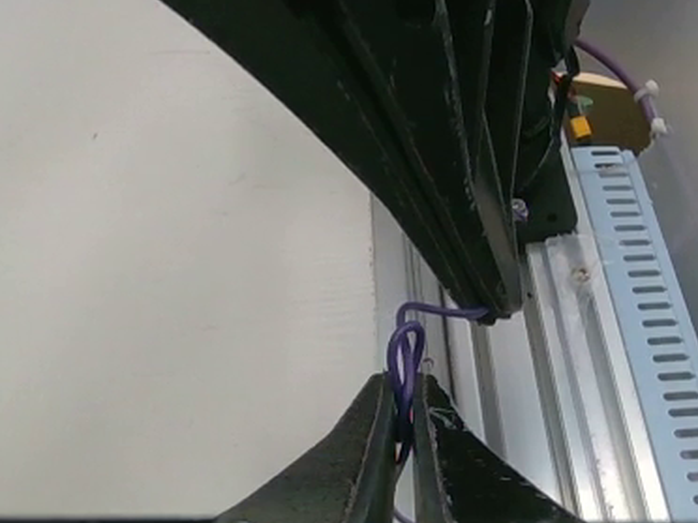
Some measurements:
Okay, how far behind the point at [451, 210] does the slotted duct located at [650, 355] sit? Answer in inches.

8.2

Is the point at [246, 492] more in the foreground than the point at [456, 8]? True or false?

false

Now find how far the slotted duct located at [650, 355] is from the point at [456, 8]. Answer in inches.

10.7

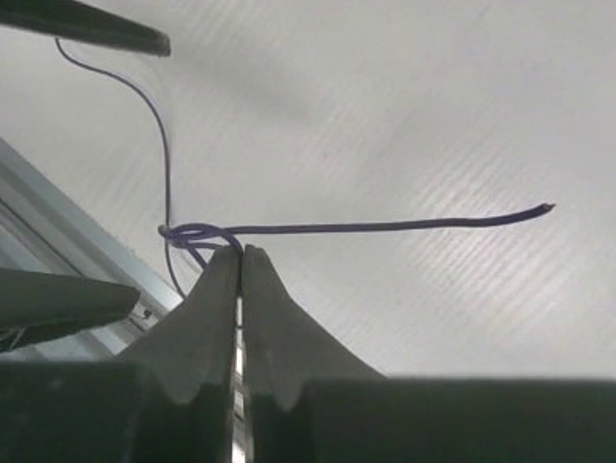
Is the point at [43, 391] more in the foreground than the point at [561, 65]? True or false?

true

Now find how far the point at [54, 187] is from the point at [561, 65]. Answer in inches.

10.2

